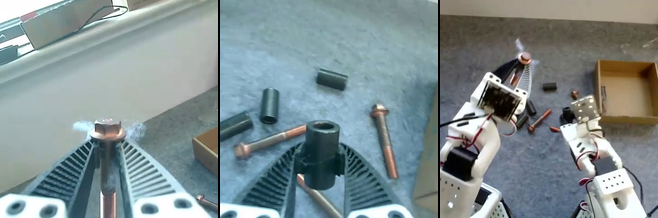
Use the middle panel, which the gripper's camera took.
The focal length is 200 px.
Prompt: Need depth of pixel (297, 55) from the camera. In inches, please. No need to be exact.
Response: 11 in, roughly.

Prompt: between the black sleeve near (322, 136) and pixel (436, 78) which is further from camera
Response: Pixel (436, 78) is the farther one.

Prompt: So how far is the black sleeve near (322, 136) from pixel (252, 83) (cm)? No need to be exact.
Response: Straight line: 16 cm.

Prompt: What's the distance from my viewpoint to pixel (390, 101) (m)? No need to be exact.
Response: Depth: 0.24 m.

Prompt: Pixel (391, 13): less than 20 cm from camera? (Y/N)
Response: N

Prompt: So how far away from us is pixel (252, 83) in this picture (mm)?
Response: It's about 240 mm away.

